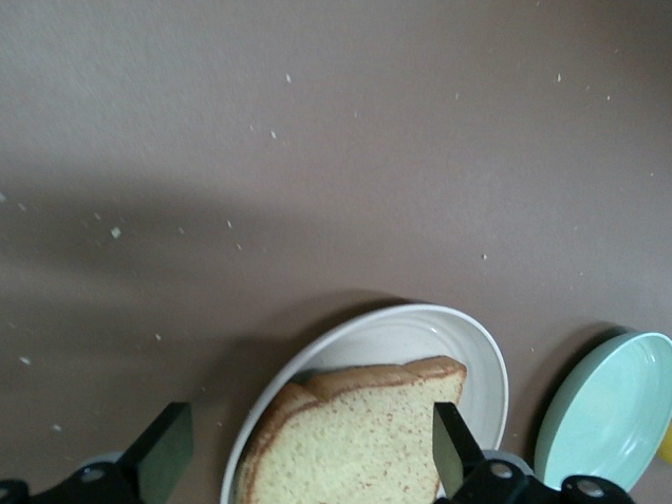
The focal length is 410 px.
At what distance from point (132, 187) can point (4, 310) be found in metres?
0.07

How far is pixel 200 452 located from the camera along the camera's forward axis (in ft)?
0.72

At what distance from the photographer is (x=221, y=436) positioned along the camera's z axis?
8.76 inches

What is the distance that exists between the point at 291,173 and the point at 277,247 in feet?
0.12

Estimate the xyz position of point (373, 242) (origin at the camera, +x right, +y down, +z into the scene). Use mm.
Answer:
(22, -5, 237)

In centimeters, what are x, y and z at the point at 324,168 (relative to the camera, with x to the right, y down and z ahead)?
(-0.6, -4.3, 21.4)

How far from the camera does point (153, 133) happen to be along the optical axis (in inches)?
6.88

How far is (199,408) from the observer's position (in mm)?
213

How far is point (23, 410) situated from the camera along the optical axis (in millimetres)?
177

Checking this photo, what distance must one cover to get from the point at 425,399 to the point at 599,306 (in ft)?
0.72

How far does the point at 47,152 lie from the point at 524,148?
0.27 meters

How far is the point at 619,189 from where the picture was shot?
0.34m

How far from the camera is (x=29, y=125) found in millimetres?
155

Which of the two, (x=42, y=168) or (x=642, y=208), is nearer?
(x=42, y=168)

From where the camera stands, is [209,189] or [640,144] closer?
[209,189]

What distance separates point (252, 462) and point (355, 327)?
84 mm

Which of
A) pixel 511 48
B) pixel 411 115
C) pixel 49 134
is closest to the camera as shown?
pixel 49 134

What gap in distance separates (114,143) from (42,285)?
6.6 cm

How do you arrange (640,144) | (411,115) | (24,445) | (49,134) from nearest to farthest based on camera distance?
(49,134) < (24,445) < (411,115) < (640,144)

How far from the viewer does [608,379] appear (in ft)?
1.29

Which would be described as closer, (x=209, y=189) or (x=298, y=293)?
(x=209, y=189)

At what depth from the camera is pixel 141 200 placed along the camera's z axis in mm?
179

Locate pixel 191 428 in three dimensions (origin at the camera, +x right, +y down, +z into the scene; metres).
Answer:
(-0.054, 0.066, 0.152)
